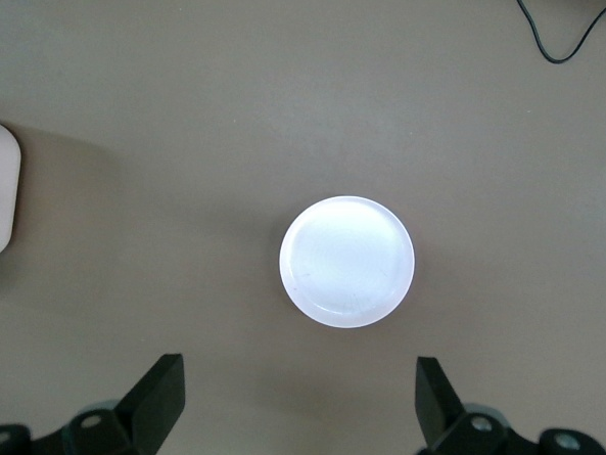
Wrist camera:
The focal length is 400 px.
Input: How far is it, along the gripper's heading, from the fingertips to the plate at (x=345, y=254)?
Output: Approx. 391 mm.
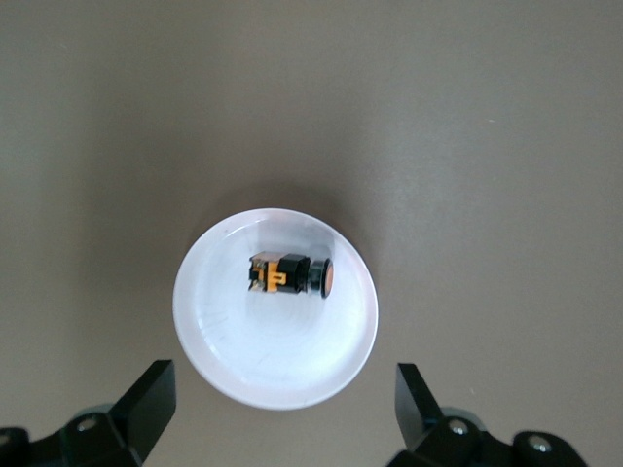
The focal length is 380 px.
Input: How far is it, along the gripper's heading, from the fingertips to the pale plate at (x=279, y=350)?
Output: Approx. 184 mm.
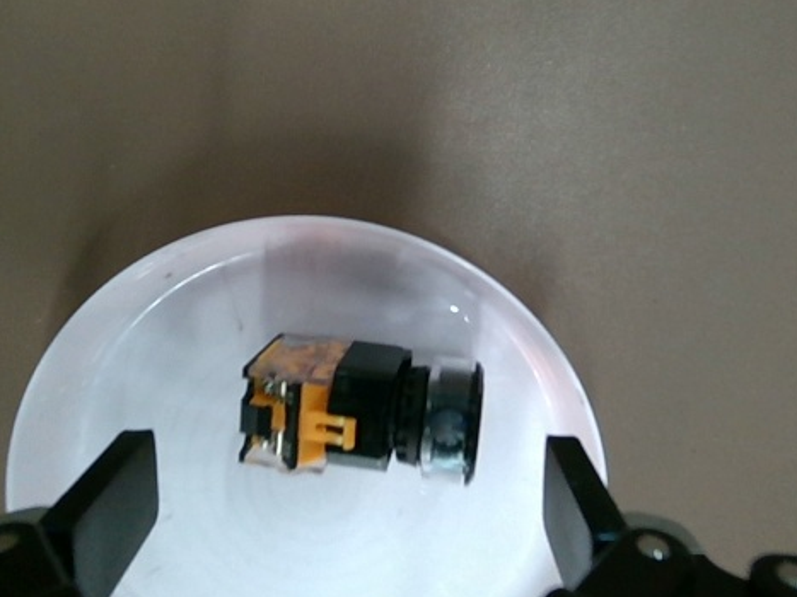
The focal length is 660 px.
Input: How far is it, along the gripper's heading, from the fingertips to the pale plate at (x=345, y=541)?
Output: Approx. 51 mm.
